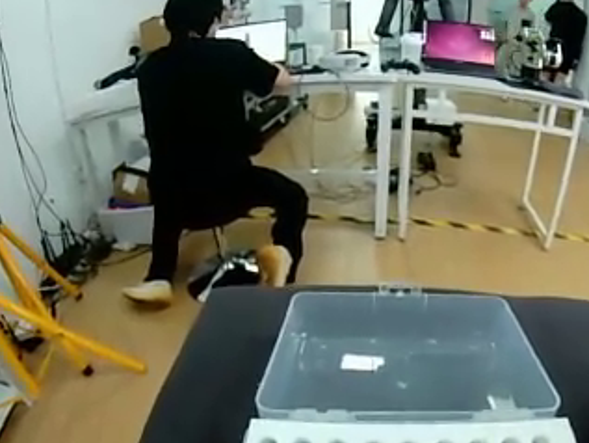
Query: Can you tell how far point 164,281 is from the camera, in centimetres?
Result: Approx. 152.5 cm
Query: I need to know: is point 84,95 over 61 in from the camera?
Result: Yes
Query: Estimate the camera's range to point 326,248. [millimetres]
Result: Approx. 1752 mm
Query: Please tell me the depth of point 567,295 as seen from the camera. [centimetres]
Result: Approx. 130.5 cm
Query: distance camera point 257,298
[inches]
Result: Approx. 12.1 in
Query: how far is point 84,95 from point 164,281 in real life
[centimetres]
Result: Approx. 145.8 cm
